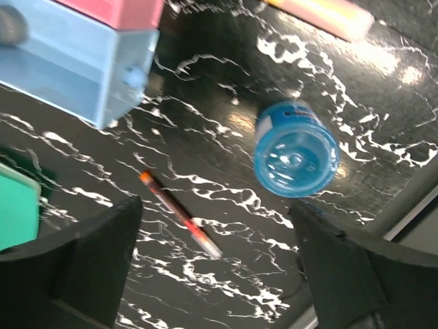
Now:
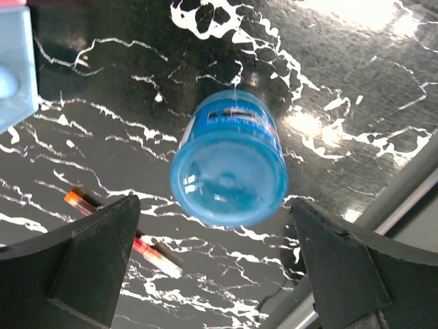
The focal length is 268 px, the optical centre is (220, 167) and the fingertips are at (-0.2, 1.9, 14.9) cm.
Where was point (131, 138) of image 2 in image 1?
[206, 131]
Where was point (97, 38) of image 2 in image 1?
[201, 55]
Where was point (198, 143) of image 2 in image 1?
[280, 129]
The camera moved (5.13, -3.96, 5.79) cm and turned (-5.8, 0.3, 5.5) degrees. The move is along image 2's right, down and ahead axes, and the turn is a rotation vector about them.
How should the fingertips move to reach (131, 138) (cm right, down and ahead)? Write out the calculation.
Same point in image 1: (206, 131)
Lens distortion: small
Corrected for the turn = (206, 131) rotated by (5.8, -0.3, -5.5) degrees = (200, 105)
Disparity in x = 200 - 131 = 69 px
Pixels from centre = 200 - 220 = -20 px
Depth = (focal length × move right - pixels from centre × move ahead) / disparity = (268 × 5.13 - (-20) × 5.79) / 69 = (1374.84 - (-115.8)) / 69 = 1490.64 / 69 = 21.6 cm
Right of the camera = (x - centre x) × depth / focal length = (131 - 220) × 21.6 / 268 = -7.2 cm
Down from the camera = (y - centre y) × depth / focal length = (138 - 167) × 21.6 / 268 = -2.3 cm
From the fingertips = (right, down, depth) - fingertips = (-7.2, -2.3, 21.6) - (-0.2, 1.9, 14.9) = (-7.0, -4.2, 6.7) cm
Between the fingers? no
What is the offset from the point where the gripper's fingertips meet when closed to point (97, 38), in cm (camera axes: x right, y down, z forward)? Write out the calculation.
Same point in image 1: (201, 55)
Lens distortion: small
Corrected for the turn = (201, 55) rotated by (5.8, -0.3, -5.5) degrees = (186, 24)
Disparity in x = 186 - 97 = 89 px
Pixels from centre = 186 - 220 = -34 px
Depth = (focal length × move right - pixels from centre × move ahead) / disparity = (268 × 5.13 - (-34) × 5.79) / 89 = (1374.84 - (-196.86)) / 89 = 1571.7 / 89 = 17.7 cm
Right of the camera = (x - centre x) × depth / focal length = (97 - 220) × 17.7 / 268 = -8.1 cm
Down from the camera = (y - centre y) × depth / focal length = (38 - 167) × 17.7 / 268 = -8.5 cm
From the fingertips = (right, down, depth) - fingertips = (-8.1, -8.5, 17.7) - (-0.2, 1.9, 14.9) = (-7.9, -10.4, 2.8) cm
Between the fingers? no
